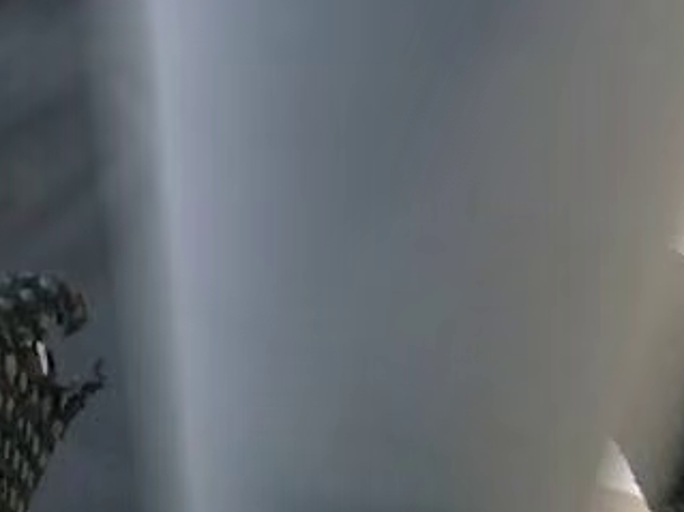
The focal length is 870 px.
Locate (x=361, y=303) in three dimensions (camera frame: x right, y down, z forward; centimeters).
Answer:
(0.1, 0.3, 6.1)

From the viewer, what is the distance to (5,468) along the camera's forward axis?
7.6 cm

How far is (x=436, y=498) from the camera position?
6.6 cm

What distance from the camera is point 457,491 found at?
65 millimetres

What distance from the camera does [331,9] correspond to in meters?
0.052

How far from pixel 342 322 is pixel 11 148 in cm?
39.0

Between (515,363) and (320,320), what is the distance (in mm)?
14

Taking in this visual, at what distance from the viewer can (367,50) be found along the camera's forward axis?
2.09 inches

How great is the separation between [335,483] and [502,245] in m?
0.023

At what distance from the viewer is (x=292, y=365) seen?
64mm

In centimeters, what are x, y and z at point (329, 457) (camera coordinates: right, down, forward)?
(-0.1, 1.5, 6.5)

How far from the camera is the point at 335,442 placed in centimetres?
6.5

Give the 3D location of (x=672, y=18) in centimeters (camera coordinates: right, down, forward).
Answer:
(1.8, -1.3, 4.9)

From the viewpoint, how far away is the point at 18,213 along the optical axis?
0.361m

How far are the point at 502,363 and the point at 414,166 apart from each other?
0.62 inches

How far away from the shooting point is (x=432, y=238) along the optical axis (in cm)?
5.8
